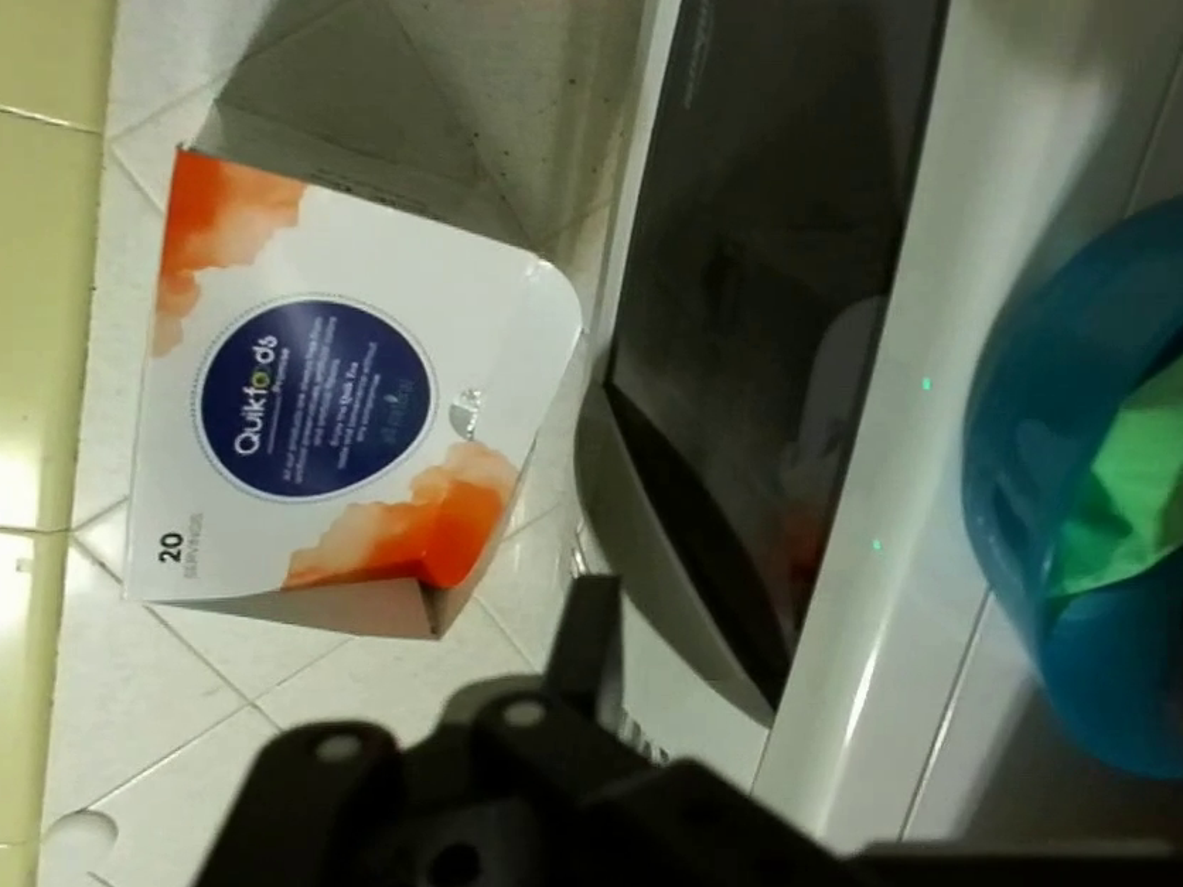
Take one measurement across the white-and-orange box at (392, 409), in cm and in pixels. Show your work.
Physical span ≈ 10.9 cm
Endpoints: (145, 371), (535, 432)
Span in pixels = √((535 - 145)² + (432 - 371)²) = 395 px
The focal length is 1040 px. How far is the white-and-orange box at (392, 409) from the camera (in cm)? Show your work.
Depth = focal length × physical span / span in pixels = 1040 × 10.9 / 395 = 28.7 cm
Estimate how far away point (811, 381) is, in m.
0.36
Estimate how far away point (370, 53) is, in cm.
37.6
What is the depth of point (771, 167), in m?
0.41
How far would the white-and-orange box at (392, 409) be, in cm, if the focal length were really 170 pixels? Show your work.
Depth = focal length × physical span / span in pixels = 170 × 10.9 / 395 = 4.7 cm
